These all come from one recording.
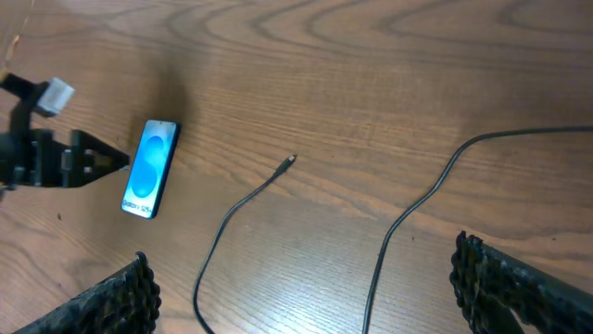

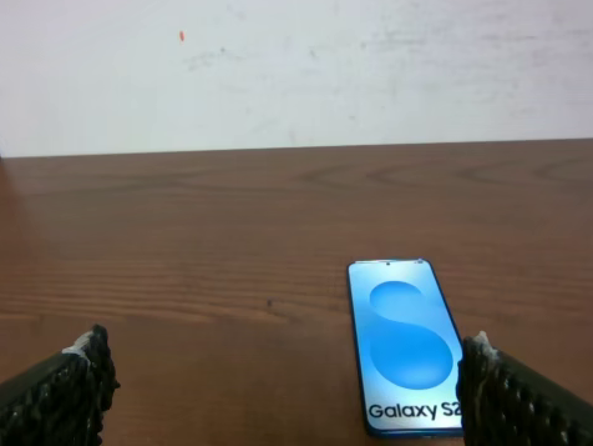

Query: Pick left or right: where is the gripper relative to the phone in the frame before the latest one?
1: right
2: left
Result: 1
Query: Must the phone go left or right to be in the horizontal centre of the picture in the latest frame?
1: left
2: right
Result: 1
